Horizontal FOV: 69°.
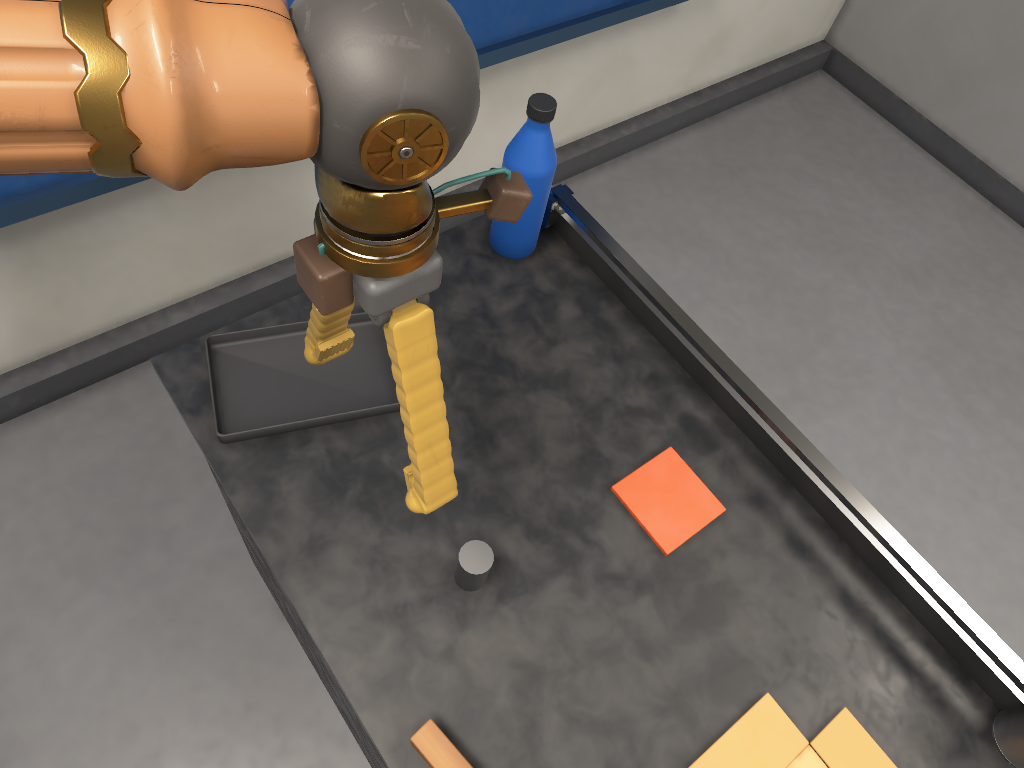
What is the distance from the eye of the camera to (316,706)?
4.969 ft

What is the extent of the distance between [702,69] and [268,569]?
225.7 centimetres

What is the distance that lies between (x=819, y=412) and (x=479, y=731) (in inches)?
65.64

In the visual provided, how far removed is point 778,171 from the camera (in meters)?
2.629

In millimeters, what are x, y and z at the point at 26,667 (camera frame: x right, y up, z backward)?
(-967, -565, -1474)

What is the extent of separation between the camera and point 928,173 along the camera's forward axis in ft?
9.031

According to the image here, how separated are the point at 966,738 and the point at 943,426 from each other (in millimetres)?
1572

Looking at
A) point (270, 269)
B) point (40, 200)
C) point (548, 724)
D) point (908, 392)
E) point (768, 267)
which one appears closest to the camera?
point (548, 724)

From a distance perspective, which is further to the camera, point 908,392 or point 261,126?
point 908,392

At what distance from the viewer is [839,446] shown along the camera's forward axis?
2.047 meters

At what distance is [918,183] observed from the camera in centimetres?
271.2

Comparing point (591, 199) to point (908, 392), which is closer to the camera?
point (908, 392)

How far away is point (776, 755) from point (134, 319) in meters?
1.693

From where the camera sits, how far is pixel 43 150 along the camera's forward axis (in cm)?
27.8

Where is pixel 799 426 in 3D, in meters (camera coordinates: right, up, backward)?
(0.801, -0.118, -2.062)

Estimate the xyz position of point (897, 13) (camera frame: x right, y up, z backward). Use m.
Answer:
(1.405, 1.350, -2.697)

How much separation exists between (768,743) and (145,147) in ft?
2.500

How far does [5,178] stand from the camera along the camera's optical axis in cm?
127.4

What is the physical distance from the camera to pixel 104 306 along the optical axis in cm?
173.0

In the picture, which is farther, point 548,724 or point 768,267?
point 768,267

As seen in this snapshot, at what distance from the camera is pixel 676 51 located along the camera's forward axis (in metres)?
2.386

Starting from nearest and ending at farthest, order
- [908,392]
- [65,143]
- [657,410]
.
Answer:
1. [65,143]
2. [657,410]
3. [908,392]

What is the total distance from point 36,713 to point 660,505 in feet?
4.367
